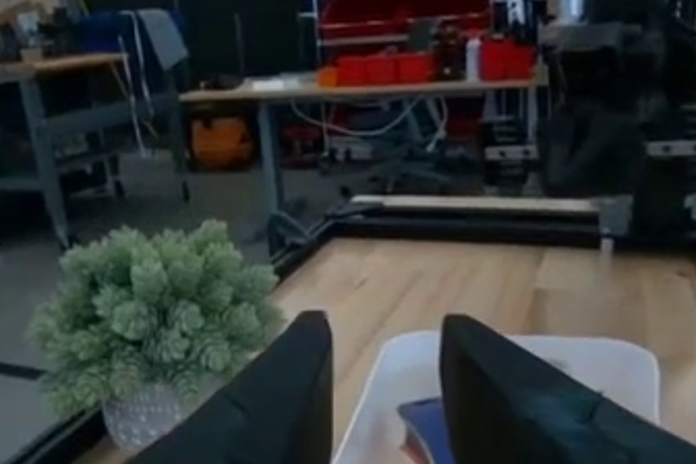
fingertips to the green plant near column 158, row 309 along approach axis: 22.6 centimeters
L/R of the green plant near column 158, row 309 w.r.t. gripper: left
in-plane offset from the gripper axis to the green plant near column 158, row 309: 10.7 centimeters to the left; 10.4 centimeters down
